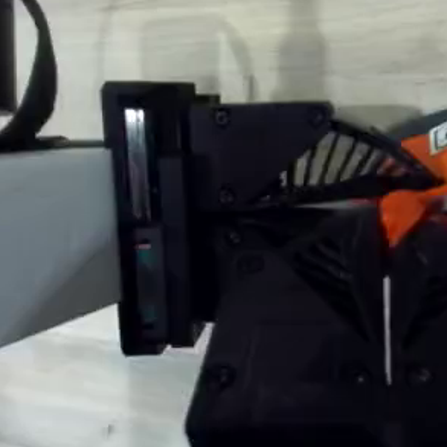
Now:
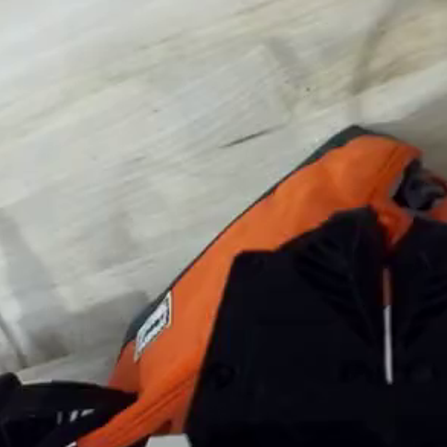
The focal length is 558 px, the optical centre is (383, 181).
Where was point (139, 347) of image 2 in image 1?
[440, 142]
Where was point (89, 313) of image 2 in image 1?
[351, 114]
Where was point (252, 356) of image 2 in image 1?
on the gripper
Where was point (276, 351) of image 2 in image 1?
on the gripper
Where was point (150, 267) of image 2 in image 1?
[443, 87]
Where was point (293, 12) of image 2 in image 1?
out of view
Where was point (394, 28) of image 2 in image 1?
out of view
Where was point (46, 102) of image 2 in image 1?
out of view
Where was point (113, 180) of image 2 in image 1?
out of view
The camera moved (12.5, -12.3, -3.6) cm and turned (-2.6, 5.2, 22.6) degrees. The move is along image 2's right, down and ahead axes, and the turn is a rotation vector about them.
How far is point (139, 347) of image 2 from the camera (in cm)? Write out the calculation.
Same point in image 1: (440, 142)
Lens distortion: small
With the camera's turn undone = (440, 142) rotated by (2.6, -5.2, -22.6) degrees = (366, 108)
Disparity in y = 108 - 347 = -239 px
Pixels from centre = 108 - 181 = -73 px
Depth = (focal length * move down - pixels from centre * move ahead) / disparity = (558 * (-12.3) - (-73) * (-3.6)) / (-239) = (-6863.4 - 262.8) / (-239) = -7126.2 / (-239) = 29.8 cm
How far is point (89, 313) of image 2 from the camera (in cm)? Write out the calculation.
Same point in image 1: (351, 114)
Lens distortion: small
With the camera's turn undone = (351, 114) rotated by (2.6, -5.2, -22.6) degrees = (272, 116)
Disparity in y = 116 - 313 = -197 px
Pixels from centre = 116 - 181 = -65 px
Depth = (focal length * move down - pixels from centre * move ahead) / disparity = (558 * (-12.3) - (-65) * (-3.6)) / (-197) = (-6863.4 - 234) / (-197) = -7097.4 / (-197) = 36.0 cm
